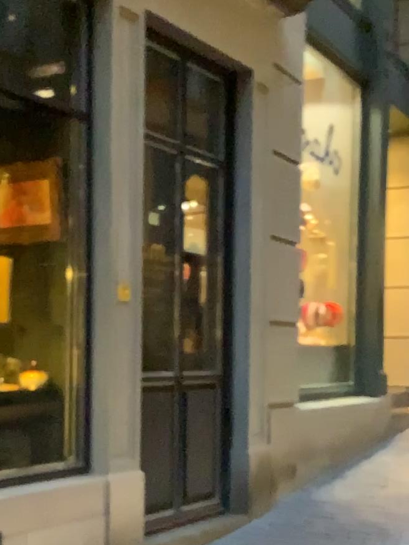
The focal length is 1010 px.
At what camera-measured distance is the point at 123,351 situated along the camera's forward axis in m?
4.26

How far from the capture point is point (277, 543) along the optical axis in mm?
4723

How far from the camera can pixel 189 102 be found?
4.84m

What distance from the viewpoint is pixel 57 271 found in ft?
14.4

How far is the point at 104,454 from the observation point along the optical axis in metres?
4.21

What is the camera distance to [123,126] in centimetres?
432
